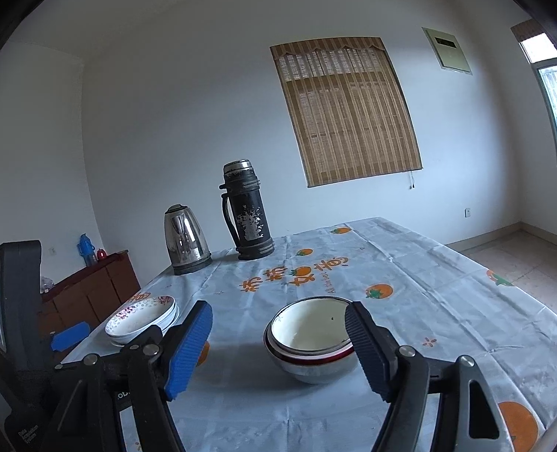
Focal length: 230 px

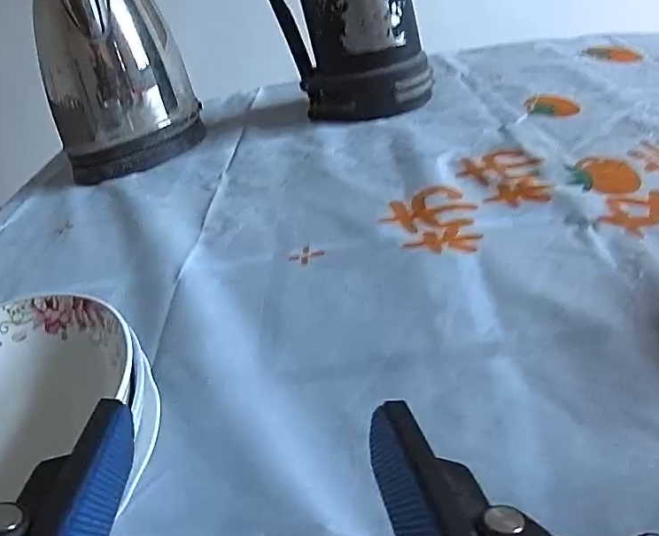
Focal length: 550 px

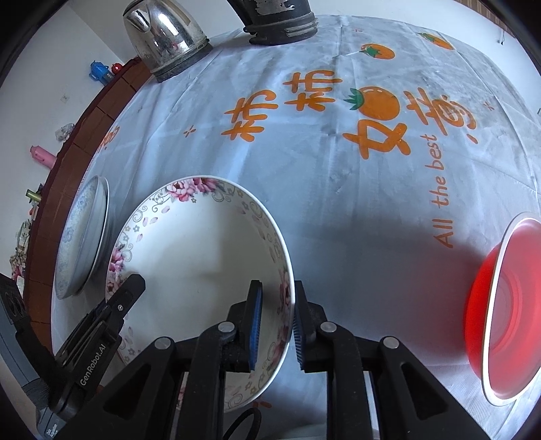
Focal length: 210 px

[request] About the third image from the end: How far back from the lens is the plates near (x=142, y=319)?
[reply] 42.8 cm.
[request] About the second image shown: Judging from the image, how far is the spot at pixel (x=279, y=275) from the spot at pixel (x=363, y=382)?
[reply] 10.2 cm.
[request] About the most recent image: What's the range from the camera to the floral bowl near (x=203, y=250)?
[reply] 15.6 cm.
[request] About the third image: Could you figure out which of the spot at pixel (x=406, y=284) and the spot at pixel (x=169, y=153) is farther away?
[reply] The spot at pixel (x=169, y=153).
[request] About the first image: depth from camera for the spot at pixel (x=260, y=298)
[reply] 46.9 cm.
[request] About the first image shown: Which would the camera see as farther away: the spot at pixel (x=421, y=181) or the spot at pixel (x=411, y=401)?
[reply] The spot at pixel (x=421, y=181).
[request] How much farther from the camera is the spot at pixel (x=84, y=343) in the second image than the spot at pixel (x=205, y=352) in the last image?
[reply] 16.8 cm.
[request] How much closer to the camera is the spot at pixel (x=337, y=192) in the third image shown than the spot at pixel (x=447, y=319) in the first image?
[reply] 10.2 cm.
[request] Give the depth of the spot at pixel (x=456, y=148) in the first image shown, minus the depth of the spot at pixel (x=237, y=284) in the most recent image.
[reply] 164.7 cm.
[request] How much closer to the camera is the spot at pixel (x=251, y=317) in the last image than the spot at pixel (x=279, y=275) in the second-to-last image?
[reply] 22.6 cm.
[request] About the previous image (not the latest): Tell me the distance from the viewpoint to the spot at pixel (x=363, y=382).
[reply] 22.9 cm.
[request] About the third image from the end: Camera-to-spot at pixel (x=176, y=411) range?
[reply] 19.1 cm.
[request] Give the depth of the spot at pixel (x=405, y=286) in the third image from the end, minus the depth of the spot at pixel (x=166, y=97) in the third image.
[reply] 8.7 cm.
